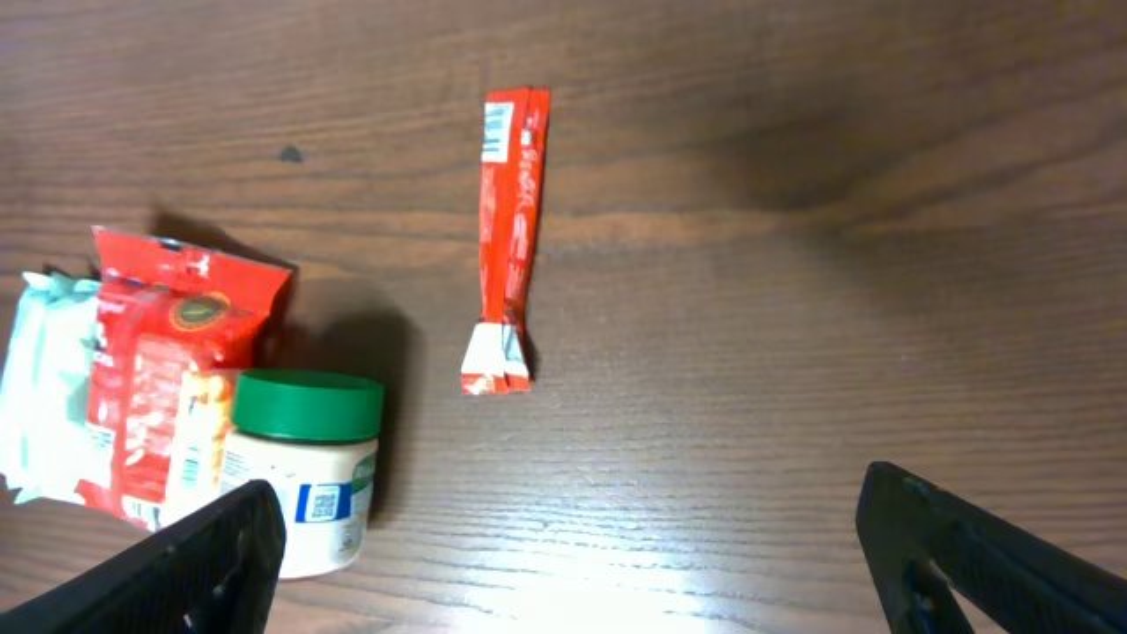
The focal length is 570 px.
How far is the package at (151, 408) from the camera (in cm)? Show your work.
Physical size: about 14.8 cm
Edges: (124, 517), (193, 247)
Size in the image = sqrt((193 - 124)^2 + (517 - 247)^2) = 279 px
Depth = focal length * physical size / size in the image = 570 * 14.8 / 279 = 30.2 cm
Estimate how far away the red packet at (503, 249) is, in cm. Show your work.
Physical size: about 15.5 cm
Edges: (494, 393), (515, 90)
Size in the image = sqrt((515 - 494)^2 + (393 - 90)^2) = 304 px
Depth = focal length * physical size / size in the image = 570 * 15.5 / 304 = 29.1 cm
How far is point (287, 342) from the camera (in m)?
0.32
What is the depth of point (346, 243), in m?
0.31
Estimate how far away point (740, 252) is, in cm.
26.1
